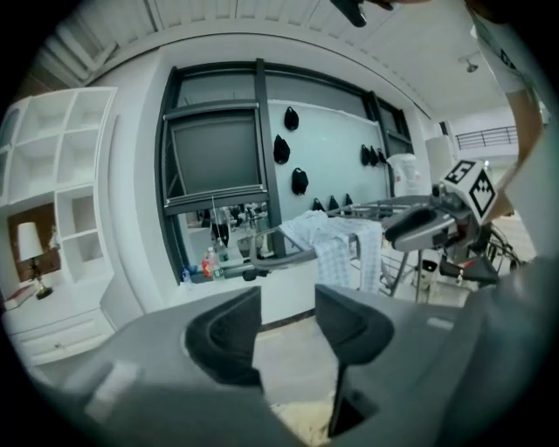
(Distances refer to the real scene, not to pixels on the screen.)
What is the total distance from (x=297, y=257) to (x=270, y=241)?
0.93 m

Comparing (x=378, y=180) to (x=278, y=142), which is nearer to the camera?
(x=278, y=142)

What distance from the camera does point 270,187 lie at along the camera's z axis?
1.01 m

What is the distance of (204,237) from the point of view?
110.6cm

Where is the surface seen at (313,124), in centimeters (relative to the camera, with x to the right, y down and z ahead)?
(28.4, -98.3, 117.8)

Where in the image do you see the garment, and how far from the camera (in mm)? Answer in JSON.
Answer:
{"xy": [336, 244], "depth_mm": 314}

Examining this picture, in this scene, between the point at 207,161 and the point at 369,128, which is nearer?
the point at 207,161

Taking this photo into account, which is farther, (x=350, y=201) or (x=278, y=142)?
(x=350, y=201)

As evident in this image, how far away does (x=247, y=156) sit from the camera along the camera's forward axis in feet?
3.55

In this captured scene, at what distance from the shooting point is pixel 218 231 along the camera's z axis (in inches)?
44.25

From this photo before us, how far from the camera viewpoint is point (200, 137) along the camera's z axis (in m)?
0.95

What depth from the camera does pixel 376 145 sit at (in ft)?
4.78

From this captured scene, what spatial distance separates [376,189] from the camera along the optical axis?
1.50m

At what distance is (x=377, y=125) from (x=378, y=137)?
0.19 m

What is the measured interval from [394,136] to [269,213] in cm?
220.7

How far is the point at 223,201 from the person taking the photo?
948mm

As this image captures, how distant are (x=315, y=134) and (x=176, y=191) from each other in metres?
1.45

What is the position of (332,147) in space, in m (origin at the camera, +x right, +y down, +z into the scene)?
(0.496, -0.768, 1.258)
